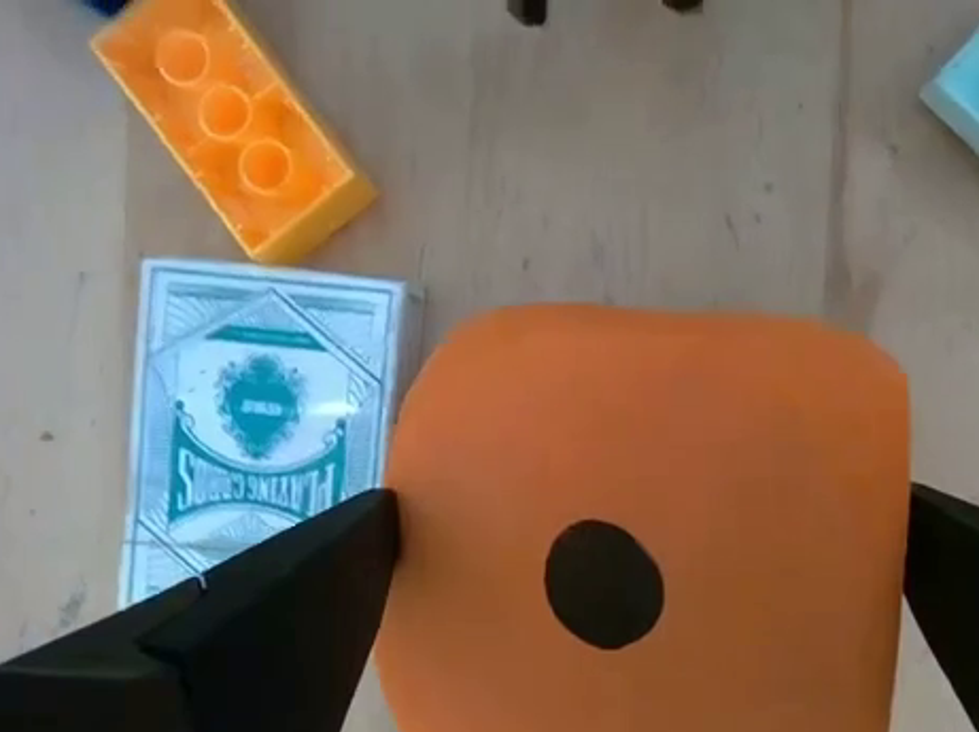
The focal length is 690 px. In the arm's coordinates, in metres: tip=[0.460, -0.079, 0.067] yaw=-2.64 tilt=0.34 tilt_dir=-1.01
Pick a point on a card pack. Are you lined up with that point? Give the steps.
Card pack: pixel (268, 425)
Where the gripper would land: (635, 508)
Error right in the image ~ -0.084 m
Error up in the image ~ 0.011 m
Image right, in the arm's axes = (cos(yaw), sin(yaw)) = (cos(-2.64), sin(-2.64)) = (-0.877, -0.481)
Image up, in the arm's axes = (-sin(yaw), cos(yaw)) = (0.481, -0.877)
Move = error right * image right + error up * image up = -0.084 * (-0.877, -0.481) + 0.011 * (0.481, -0.877) = (0.079, 0.031) m
Goal = tip + move = (0.460, -0.079) + (0.079, 0.031) = (0.539, -0.048) m
Length of the move = sqrt(0.079**2 + 0.031**2) = 0.085 m
Lined up (within 0.02 m)? 0.085 >= 0.02, so no
